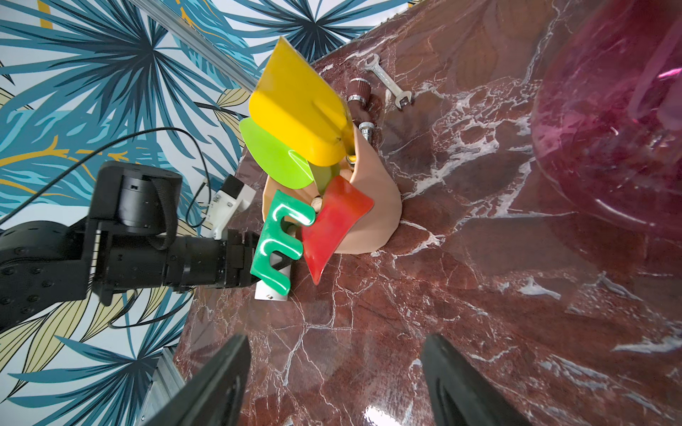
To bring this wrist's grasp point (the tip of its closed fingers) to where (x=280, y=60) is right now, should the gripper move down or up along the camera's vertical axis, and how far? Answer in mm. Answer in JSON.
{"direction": "up", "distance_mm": 146}

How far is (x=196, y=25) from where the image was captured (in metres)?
0.607

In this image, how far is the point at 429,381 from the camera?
0.093 meters

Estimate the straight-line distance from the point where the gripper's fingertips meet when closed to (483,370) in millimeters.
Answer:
184

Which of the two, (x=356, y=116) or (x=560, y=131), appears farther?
(x=356, y=116)

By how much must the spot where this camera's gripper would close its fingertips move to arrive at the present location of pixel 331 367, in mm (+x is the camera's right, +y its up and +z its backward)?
(-5, -132, -201)

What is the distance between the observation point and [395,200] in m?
0.277

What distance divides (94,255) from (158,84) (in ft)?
1.723

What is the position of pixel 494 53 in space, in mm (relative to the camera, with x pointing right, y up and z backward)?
(191, 173, -284)

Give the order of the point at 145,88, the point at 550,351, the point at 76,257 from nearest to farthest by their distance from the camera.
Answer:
the point at 550,351 < the point at 76,257 < the point at 145,88

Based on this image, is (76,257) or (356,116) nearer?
(76,257)

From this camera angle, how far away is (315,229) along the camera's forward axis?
18.1cm

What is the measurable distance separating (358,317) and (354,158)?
18.3 centimetres

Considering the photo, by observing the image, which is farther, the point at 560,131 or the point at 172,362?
the point at 172,362

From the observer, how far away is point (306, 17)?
511 mm

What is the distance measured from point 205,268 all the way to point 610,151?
378 millimetres

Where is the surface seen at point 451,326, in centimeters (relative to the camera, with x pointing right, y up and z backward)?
(11.2, -10.4, -22.9)

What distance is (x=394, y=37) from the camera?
0.410 m

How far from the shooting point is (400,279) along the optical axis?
0.902 feet

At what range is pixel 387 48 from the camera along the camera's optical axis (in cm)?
41.4

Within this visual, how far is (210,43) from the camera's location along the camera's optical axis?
0.645 metres

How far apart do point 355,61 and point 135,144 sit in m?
0.531

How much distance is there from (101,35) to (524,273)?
0.836 meters

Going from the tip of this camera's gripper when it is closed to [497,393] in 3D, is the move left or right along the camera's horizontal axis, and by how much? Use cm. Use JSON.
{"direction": "right", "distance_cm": 4.3}

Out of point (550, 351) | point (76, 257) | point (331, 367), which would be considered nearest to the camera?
point (550, 351)

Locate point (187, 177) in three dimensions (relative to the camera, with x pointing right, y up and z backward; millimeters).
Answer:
(-396, 80, -644)

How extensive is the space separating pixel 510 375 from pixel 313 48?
648 millimetres
